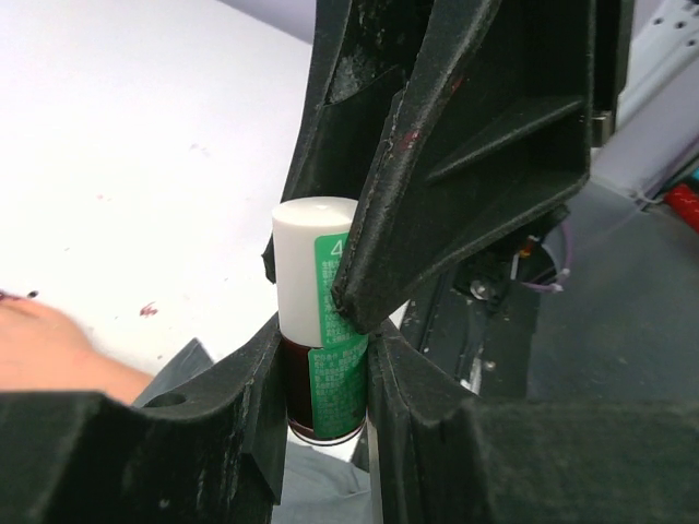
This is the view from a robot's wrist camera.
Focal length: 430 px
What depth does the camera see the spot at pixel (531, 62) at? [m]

0.107

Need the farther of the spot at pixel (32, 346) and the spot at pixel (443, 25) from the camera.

spot at pixel (32, 346)

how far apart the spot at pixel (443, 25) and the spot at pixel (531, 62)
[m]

0.032

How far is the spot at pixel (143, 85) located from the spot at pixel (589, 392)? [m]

0.695

